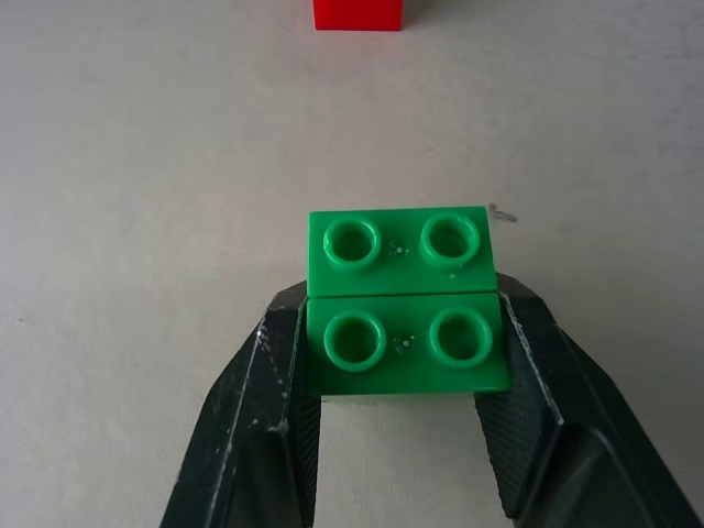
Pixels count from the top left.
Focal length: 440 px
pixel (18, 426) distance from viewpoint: 96 millimetres
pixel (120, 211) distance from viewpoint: 118 millimetres
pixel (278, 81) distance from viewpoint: 135 millimetres
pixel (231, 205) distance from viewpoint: 116 millimetres
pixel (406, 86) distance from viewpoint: 135 millimetres
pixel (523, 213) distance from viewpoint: 106 millimetres
